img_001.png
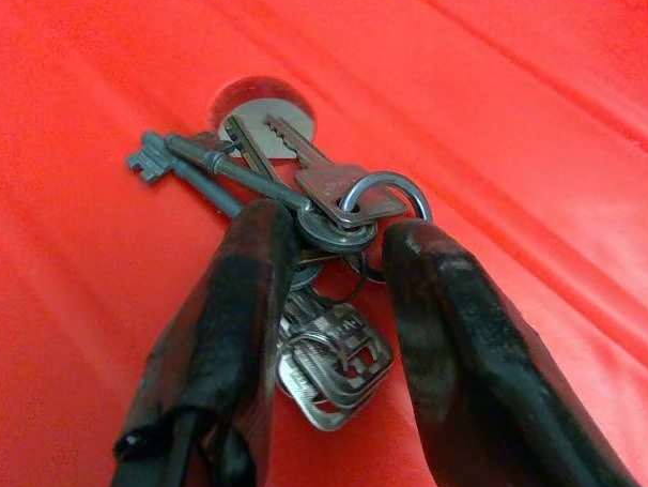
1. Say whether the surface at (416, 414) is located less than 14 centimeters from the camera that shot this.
yep
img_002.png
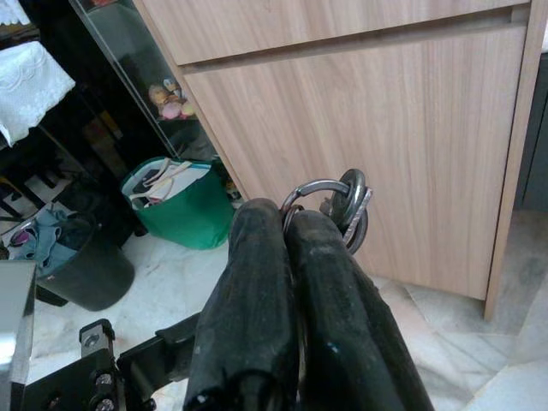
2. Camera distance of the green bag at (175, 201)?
around 119.2 centimeters
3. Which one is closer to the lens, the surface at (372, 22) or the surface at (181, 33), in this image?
the surface at (372, 22)
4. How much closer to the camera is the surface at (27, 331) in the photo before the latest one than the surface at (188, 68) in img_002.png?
57.9 centimeters
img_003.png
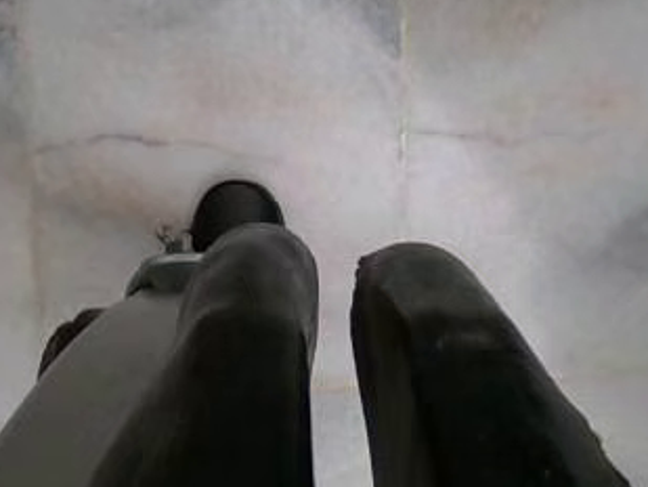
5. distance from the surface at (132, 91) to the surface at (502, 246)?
around 30.2 centimeters
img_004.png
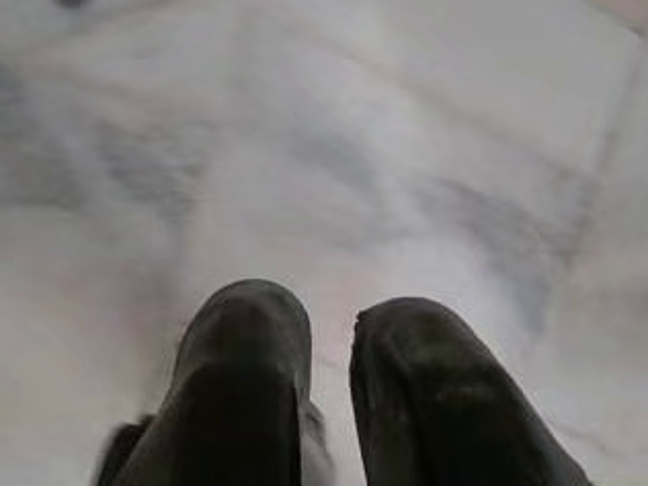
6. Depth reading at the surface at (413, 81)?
around 63.2 centimeters
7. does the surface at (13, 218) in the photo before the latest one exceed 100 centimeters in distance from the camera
nope
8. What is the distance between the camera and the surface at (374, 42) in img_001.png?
around 13.7 centimeters
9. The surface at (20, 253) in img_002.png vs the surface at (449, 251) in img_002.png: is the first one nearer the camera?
nope
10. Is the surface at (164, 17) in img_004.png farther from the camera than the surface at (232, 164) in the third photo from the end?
nope
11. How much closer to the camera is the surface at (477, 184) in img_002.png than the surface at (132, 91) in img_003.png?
8.3 centimeters
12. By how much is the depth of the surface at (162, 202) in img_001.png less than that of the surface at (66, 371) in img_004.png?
50.3 centimeters
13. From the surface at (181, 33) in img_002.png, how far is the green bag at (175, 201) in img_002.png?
around 68.9 centimeters
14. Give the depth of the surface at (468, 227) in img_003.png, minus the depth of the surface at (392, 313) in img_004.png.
55.8 centimeters
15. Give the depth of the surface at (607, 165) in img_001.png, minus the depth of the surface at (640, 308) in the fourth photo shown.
-53.0 centimeters
